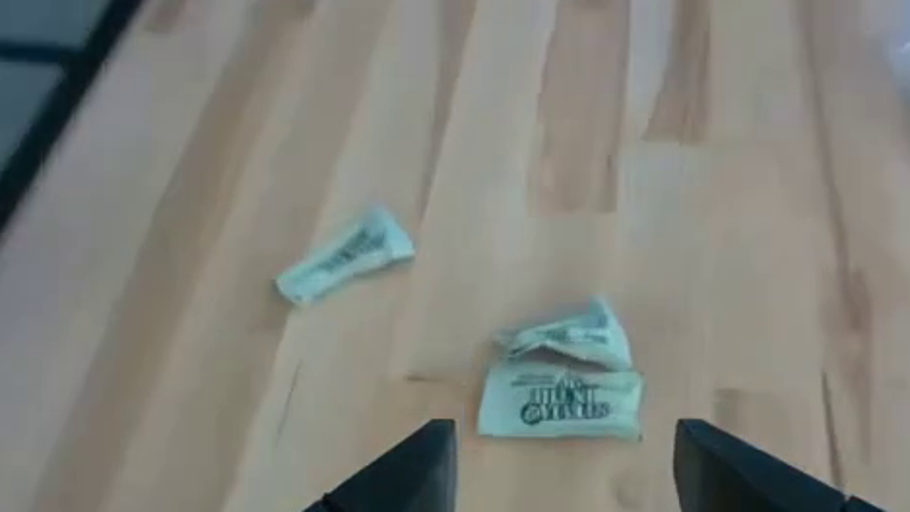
Is the single packet inside 400 millimetres of the manipulator's finger tips? (Y/N)
Y
